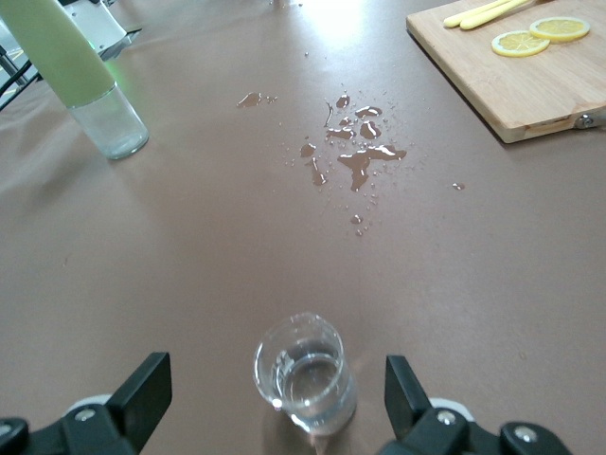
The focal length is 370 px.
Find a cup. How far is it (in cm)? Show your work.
Location: (303, 374)
Edges: (268, 331), (352, 418)
Size in pixels = sqrt((352 - 268)^2 + (418 - 331)^2) = 121 px
Physical size: about 8.1 cm
Depth = focal length * physical size / size in pixels = 370 * 8.1 / 121 = 24.8 cm
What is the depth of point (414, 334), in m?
0.241
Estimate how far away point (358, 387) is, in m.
0.228
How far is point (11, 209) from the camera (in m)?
0.491
